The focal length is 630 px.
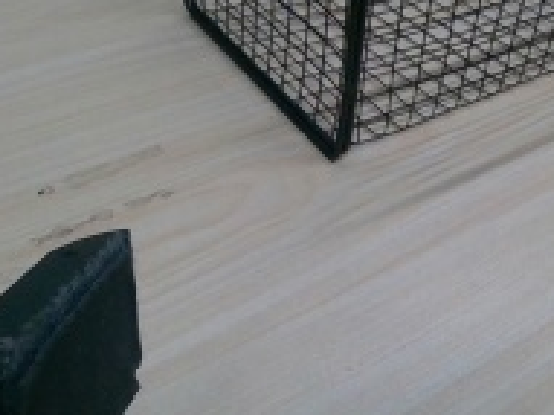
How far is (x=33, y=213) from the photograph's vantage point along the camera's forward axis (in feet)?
0.794

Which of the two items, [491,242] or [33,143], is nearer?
[491,242]

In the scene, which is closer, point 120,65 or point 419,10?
point 120,65

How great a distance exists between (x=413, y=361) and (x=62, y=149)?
16.8cm

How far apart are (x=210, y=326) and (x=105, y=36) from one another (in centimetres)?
19.3

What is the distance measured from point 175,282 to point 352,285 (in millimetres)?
60

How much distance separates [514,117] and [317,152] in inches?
3.70

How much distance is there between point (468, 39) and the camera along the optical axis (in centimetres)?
32.8

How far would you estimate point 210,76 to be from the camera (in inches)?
12.01

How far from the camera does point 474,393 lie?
0.183m

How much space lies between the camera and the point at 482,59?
311 mm

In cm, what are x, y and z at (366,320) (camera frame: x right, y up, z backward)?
(3.0, -3.7, -20.3)

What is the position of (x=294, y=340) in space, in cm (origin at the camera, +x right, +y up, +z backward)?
(0.6, -4.2, -19.8)

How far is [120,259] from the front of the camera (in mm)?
94

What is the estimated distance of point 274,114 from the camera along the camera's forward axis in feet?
0.929

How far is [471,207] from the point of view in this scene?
0.239 m

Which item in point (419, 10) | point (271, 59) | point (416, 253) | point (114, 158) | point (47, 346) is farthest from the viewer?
point (419, 10)

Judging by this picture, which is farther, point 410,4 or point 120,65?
point 410,4

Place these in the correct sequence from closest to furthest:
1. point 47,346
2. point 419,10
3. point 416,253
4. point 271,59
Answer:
point 47,346, point 416,253, point 271,59, point 419,10

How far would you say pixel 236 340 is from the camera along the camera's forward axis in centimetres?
19.9

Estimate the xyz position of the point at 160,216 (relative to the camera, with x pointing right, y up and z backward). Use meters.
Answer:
(-0.043, -0.003, -0.240)

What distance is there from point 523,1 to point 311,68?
5.73 inches

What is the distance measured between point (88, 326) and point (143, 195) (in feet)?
0.554
